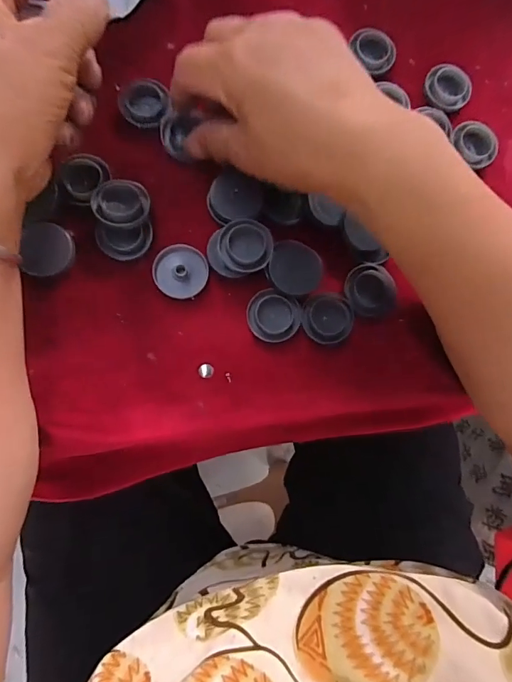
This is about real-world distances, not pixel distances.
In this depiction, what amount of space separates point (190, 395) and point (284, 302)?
8.2cm

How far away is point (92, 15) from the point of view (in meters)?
0.203

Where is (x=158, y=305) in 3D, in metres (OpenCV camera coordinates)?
(-0.061, -0.022, 0.261)

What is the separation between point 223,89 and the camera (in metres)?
0.206

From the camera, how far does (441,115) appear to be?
293 millimetres

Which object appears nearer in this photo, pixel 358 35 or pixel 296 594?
pixel 296 594

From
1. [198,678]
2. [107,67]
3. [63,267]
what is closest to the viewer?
[198,678]

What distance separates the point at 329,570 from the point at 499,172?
0.971 ft

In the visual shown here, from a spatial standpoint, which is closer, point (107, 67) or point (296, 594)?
point (296, 594)

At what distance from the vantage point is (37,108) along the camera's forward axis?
0.182 m

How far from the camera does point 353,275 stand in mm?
269

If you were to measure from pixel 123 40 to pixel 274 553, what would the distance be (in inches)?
16.42

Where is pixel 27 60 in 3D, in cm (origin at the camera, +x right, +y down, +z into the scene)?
(-9.6, -11.7, 17.5)

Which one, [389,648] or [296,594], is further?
[296,594]

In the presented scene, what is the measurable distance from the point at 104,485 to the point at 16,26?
290mm

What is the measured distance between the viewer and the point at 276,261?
0.265 meters

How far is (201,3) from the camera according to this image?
11.48 inches

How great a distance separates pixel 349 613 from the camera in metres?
0.235

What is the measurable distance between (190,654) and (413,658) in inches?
4.50

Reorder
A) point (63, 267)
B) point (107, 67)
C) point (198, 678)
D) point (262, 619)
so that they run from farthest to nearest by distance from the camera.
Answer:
point (107, 67), point (63, 267), point (262, 619), point (198, 678)

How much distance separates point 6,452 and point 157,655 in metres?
0.135

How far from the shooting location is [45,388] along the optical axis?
240 millimetres

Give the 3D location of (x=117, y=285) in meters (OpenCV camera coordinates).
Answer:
(-0.086, -0.034, 0.259)
